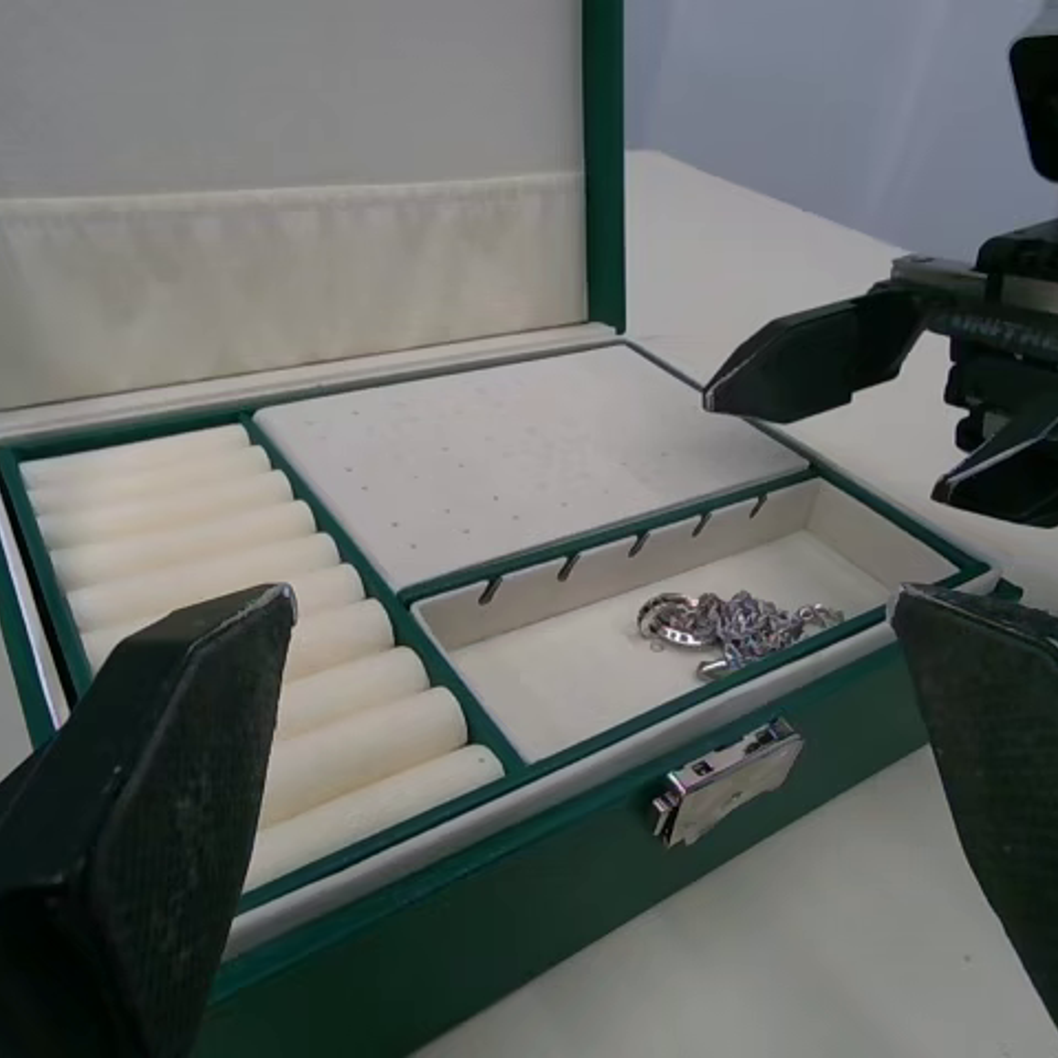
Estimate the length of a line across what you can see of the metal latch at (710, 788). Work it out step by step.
Actual size: about 3.5 cm
Endpoints: (652, 827), (796, 732)
Apparent size = sqrt((796 - 652)^2 + (827 - 732)^2) = 173 px
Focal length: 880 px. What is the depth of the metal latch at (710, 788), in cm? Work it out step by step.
Distance from the camera = focal length * actual size / apparent size = 880 * 3.5 / 173 = 17.8 cm
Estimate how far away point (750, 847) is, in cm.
22.4
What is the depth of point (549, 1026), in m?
0.180
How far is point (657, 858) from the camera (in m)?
0.185
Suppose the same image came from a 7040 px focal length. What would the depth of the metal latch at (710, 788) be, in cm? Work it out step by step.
Distance from the camera = focal length * actual size / apparent size = 7040 * 3.5 / 173 = 142.4 cm
